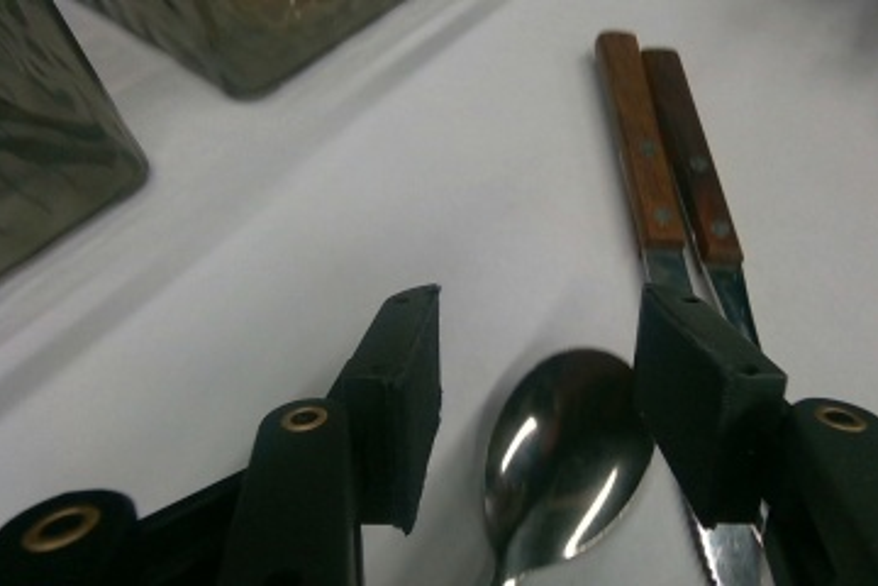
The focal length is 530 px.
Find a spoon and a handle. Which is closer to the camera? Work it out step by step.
Spoon: at (569, 443), depth ≈ 10.4 cm
Handle: at (642, 152), depth ≈ 17.2 cm
Depths: 10.4 < 17.2
Closer: spoon
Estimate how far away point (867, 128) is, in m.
0.21
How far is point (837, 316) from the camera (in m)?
0.16
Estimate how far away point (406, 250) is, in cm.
15.7
